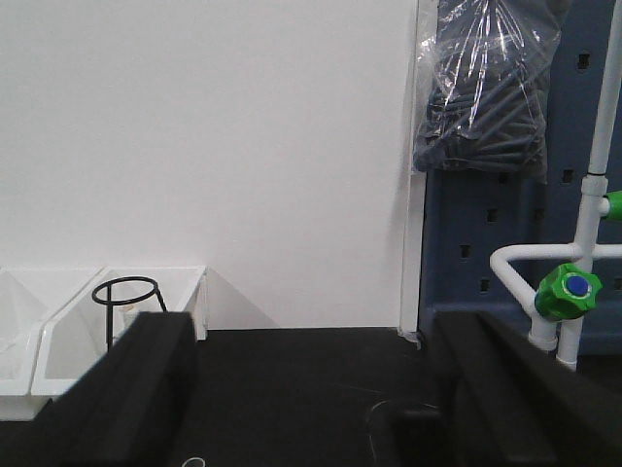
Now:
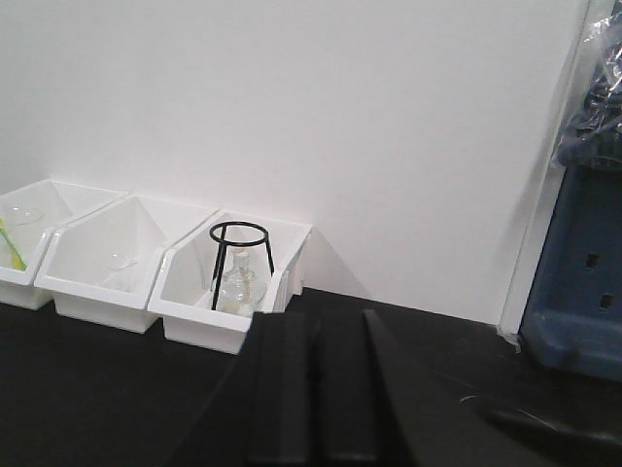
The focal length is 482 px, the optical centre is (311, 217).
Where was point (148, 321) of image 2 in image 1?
[37, 406]
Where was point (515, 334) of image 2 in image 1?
[414, 331]
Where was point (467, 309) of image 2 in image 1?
[369, 318]
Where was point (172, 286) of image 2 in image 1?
[58, 362]
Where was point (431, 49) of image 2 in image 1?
[286, 80]
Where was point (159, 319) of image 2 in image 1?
[49, 401]
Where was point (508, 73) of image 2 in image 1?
[360, 94]
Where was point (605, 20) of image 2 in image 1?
[432, 38]
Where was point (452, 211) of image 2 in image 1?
[336, 228]
